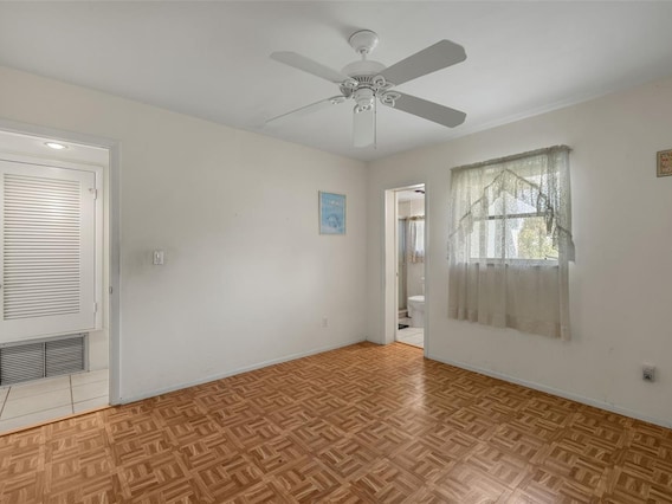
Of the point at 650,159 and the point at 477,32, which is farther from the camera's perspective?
the point at 650,159

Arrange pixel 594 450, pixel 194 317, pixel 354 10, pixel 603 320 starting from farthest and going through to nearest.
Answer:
pixel 194 317 → pixel 603 320 → pixel 594 450 → pixel 354 10

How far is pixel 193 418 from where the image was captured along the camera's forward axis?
98.6 inches

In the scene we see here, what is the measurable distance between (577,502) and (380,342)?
2.86 meters

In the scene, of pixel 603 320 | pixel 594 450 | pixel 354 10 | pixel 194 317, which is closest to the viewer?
pixel 354 10

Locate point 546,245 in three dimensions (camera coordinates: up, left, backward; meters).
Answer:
(0.06, -1.83, -2.85)

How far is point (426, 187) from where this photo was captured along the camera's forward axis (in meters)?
3.83

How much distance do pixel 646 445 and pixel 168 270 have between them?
3.76 m

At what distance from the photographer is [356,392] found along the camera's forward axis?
2.94 metres

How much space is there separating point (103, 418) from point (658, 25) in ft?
14.4

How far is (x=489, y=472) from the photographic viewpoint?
1860 millimetres

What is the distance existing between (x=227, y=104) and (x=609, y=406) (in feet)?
12.9

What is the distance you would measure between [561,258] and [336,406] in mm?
2242

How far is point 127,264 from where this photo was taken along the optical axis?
2.74 metres

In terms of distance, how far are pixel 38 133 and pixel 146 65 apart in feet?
3.16

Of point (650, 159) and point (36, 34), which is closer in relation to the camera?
point (36, 34)

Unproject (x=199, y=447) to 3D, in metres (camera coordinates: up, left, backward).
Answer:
(-1.26, 0.88, -2.12)

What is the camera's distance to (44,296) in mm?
3350

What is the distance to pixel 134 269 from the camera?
2.78 m

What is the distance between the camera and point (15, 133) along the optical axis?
234cm

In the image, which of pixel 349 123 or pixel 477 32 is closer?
pixel 477 32

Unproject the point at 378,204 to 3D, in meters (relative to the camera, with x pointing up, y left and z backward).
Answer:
(0.65, -0.57, -4.46)

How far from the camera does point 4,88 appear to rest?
2268mm
